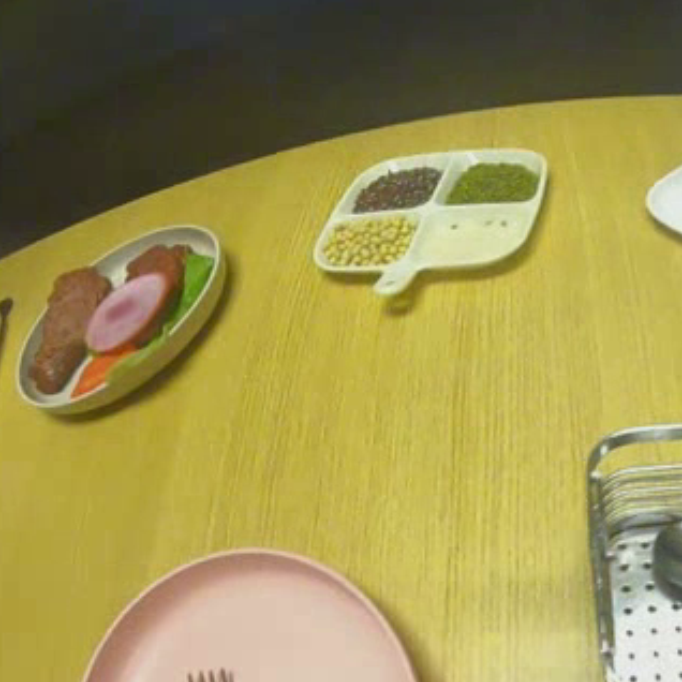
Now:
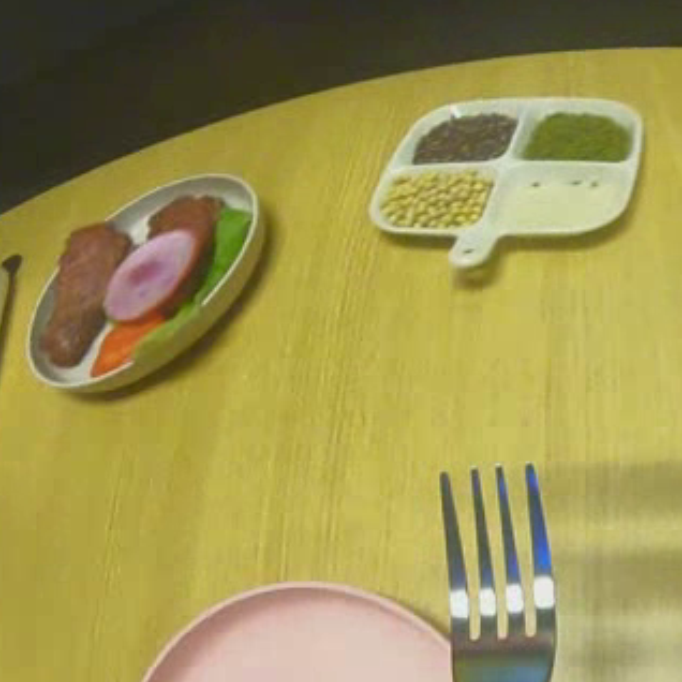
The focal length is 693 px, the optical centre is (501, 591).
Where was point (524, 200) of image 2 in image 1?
[442, 239]
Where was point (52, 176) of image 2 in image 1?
[43, 227]
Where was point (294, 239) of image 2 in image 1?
[250, 280]
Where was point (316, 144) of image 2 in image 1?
[272, 199]
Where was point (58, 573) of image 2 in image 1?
[34, 570]
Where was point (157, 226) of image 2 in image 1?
[133, 271]
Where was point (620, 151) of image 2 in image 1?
[528, 192]
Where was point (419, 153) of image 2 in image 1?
[358, 203]
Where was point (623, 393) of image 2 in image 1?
[517, 394]
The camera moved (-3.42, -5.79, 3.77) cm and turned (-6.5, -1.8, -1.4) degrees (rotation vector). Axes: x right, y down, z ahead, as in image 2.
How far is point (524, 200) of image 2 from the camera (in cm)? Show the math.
Same point in image 1: (442, 239)
Lens distortion: too large to triangulate
Depth by eye ≈ 34.6 cm
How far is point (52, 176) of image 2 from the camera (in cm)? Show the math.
Same point in image 1: (43, 227)
Lens distortion: too large to triangulate
Depth by eye ≈ 50.1 cm
